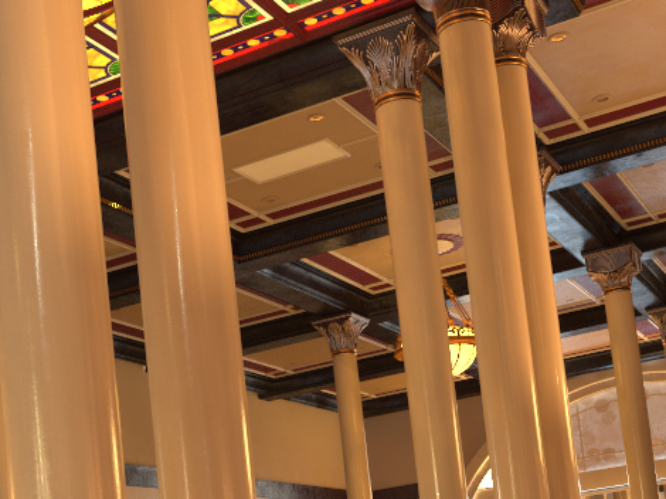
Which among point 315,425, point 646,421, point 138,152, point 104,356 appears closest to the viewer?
point 104,356

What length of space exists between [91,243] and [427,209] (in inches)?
232

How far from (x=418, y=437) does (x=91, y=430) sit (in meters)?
5.67

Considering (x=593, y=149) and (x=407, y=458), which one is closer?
(x=593, y=149)

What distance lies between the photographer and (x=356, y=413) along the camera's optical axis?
17547 millimetres

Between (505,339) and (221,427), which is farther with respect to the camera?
(505,339)

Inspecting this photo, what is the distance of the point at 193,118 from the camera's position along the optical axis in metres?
4.65

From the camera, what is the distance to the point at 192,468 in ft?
13.9

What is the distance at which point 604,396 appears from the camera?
81.4ft

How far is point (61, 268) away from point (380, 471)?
23.5 metres

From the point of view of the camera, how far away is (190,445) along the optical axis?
426cm

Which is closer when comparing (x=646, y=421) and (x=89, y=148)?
(x=89, y=148)

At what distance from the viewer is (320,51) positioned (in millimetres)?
10541

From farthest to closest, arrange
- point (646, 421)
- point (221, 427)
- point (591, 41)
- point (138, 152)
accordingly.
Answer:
point (646, 421) > point (591, 41) > point (138, 152) > point (221, 427)

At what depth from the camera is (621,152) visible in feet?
43.4

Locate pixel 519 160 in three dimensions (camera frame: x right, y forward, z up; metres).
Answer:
(1.32, 9.18, 0.60)

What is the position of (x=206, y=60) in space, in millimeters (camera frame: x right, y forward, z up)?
(-483, 4787, 680)

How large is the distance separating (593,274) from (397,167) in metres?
7.50

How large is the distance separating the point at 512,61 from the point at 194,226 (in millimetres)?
5344

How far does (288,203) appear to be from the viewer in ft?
46.4

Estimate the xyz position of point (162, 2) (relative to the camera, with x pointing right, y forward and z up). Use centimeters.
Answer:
(-64, 475, 88)

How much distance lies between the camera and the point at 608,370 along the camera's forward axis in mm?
24687

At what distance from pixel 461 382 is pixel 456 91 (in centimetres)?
1732
